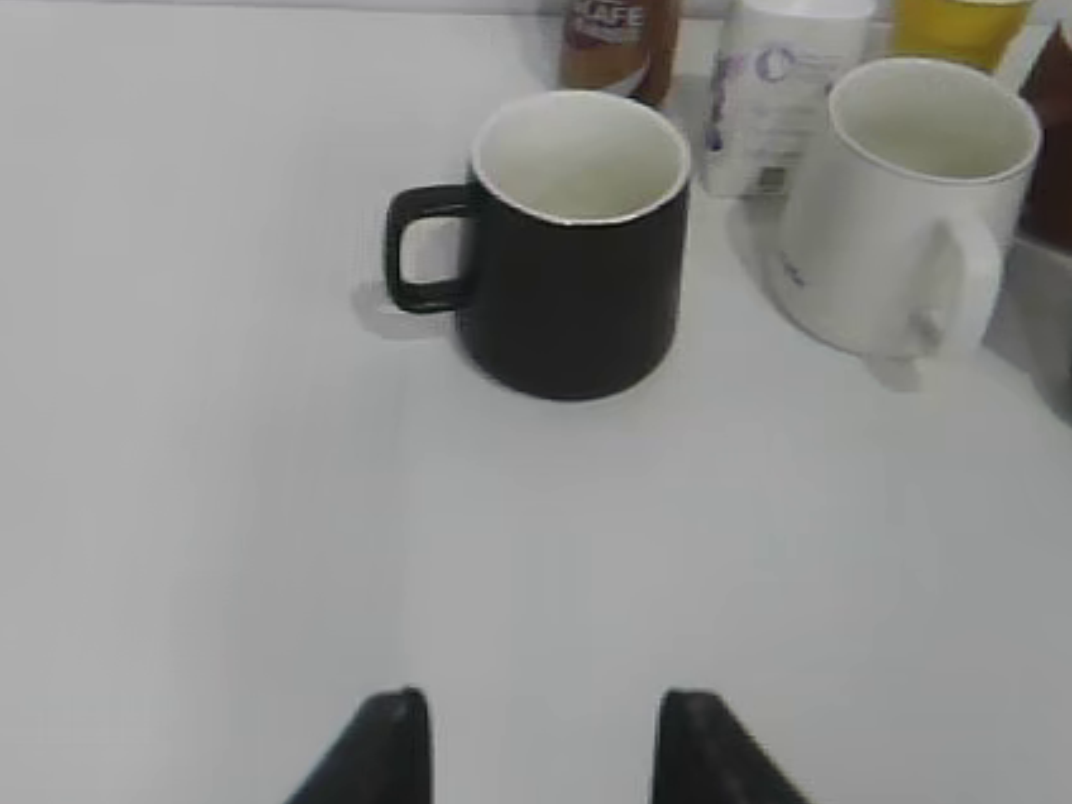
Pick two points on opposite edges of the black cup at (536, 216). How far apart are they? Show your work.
Physical size ≈ 11.2 cm
Edge pixels: (519, 387), (549, 96)
Size in the image = √((549 - 519)² + (387 - 96)²) = 293 px
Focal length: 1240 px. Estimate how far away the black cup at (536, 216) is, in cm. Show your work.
Depth = focal length · physical size / size in the image = 1240 · 11.2 / 293 = 47.4 cm
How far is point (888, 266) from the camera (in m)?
0.477
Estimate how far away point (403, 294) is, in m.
0.477
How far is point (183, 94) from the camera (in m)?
0.615
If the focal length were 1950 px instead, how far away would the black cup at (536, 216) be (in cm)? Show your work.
Depth = focal length · physical size / size in the image = 1950 · 11.2 / 293 = 74.5 cm
